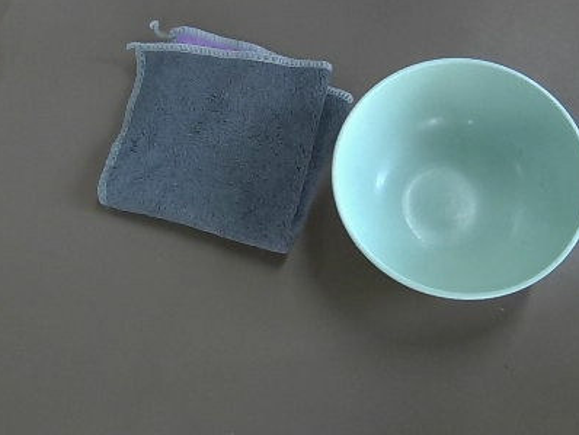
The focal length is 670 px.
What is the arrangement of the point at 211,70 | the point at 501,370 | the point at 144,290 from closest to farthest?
the point at 501,370
the point at 144,290
the point at 211,70

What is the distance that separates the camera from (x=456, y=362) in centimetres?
37.3

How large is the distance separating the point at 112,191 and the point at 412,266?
18.4 centimetres

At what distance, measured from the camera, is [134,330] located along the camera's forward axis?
393 mm

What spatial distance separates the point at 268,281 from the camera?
0.395 metres

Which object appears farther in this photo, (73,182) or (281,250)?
(73,182)

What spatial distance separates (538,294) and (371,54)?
0.183 meters

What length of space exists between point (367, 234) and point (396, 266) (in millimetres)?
23

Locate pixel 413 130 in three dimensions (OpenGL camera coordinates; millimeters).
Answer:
(72, 50, -384)

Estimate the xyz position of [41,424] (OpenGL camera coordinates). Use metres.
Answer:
(-0.137, -0.114, -0.382)

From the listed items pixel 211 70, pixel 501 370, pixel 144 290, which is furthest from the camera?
pixel 211 70

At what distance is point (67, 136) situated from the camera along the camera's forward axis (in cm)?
43.4

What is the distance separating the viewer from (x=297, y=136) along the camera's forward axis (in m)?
0.412

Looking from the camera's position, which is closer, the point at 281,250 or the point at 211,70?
the point at 281,250

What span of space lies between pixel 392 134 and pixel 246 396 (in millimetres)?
168

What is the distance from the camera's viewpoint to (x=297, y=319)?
15.24 inches

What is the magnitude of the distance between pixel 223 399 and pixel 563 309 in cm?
19.8

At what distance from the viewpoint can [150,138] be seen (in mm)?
419

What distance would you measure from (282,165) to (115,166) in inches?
3.99

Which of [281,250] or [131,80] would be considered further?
[131,80]

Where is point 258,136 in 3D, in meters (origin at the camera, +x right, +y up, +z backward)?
(-0.019, 0.051, -0.417)

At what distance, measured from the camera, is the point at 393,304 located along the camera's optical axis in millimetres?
385

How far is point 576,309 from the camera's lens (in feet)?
1.232
